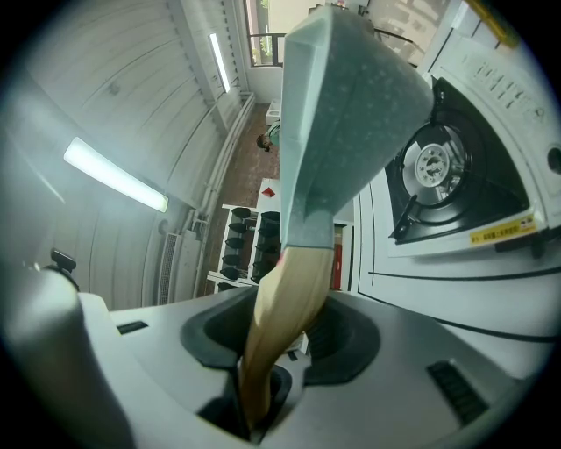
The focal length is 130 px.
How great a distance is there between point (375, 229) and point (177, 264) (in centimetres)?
243.5

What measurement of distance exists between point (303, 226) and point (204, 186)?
9.703 ft

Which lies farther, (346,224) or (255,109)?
(255,109)

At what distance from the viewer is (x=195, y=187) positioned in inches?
87.25

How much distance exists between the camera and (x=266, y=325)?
66 millimetres

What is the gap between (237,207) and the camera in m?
1.797

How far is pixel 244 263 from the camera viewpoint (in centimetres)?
201.2

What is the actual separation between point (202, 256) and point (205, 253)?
0.095 meters

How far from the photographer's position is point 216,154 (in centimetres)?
267.4

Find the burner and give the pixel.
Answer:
(435,167)

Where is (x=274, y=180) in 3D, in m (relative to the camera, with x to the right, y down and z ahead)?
(-0.098, -0.681, 2.011)

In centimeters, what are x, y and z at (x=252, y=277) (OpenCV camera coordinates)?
(-36.5, 70.3, 161.8)

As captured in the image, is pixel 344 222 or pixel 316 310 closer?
pixel 316 310

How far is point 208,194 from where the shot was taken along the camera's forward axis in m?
2.211

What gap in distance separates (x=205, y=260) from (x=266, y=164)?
7.780 feet

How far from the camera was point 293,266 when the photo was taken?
7.0 cm

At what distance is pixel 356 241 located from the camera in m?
0.481
